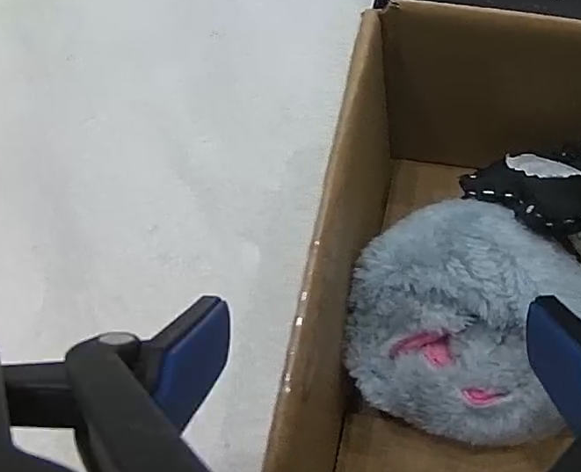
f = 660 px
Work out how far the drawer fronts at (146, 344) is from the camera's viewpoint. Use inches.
not in frame
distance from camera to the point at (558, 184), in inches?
8.1
